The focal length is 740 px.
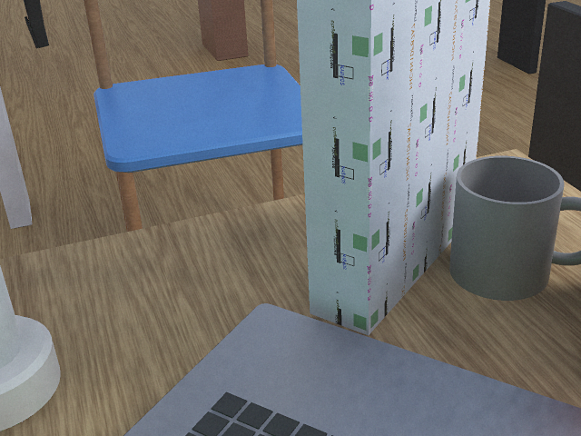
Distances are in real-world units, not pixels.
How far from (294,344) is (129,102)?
1178 millimetres

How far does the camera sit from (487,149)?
2.361m

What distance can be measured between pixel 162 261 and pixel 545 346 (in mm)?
313

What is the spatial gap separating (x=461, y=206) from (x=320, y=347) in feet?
0.493

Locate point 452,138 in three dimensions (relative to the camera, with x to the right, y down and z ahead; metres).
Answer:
(0.126, -0.062, 0.566)

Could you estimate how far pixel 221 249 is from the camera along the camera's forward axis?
0.637m

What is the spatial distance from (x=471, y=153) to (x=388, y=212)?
15.1cm

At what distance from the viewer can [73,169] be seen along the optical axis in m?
2.367

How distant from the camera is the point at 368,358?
0.489 m

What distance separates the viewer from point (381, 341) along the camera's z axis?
0.522 meters

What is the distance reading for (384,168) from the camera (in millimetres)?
477

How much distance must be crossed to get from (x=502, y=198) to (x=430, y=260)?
0.254 ft

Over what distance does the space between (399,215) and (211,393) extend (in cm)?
17.7

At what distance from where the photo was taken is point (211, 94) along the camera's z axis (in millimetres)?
1599

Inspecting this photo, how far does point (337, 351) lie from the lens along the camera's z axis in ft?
1.628

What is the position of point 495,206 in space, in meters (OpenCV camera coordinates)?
(0.146, -0.008, 0.518)

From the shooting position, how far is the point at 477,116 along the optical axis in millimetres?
601

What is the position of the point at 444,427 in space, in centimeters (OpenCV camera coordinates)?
(9.1, 12.4, 43.3)
